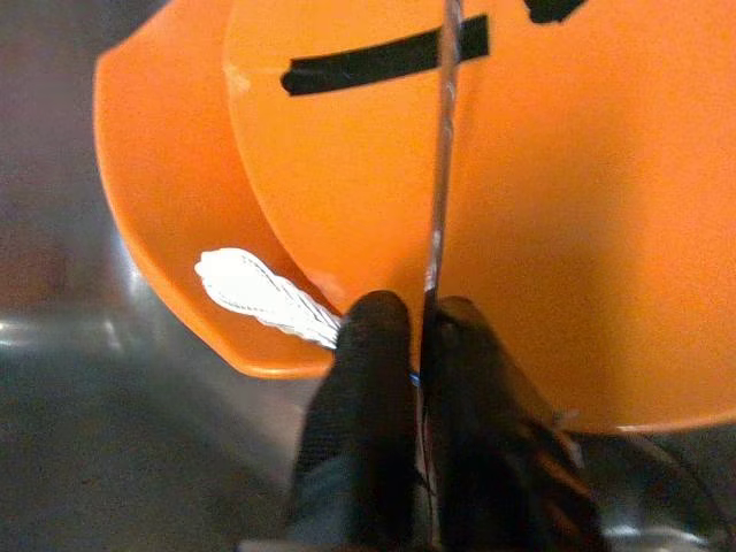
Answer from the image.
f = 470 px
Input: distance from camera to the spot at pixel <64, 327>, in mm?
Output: Approximately 241 millimeters.
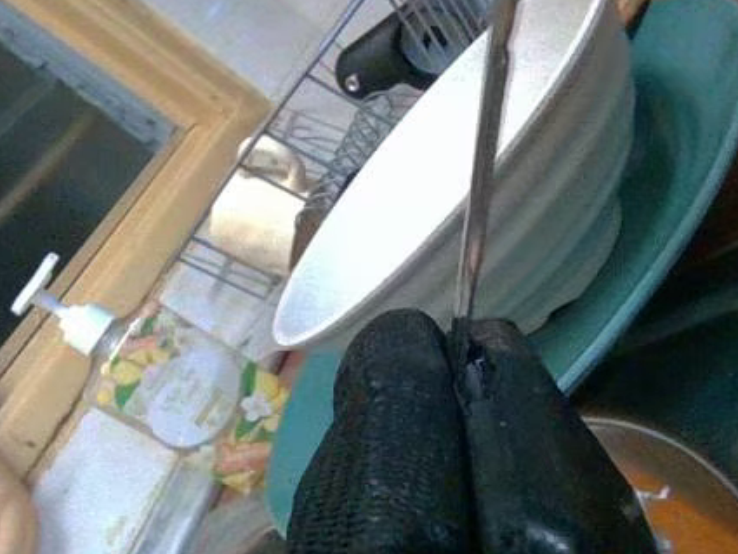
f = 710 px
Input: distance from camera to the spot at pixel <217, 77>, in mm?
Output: Approximately 733 millimeters.
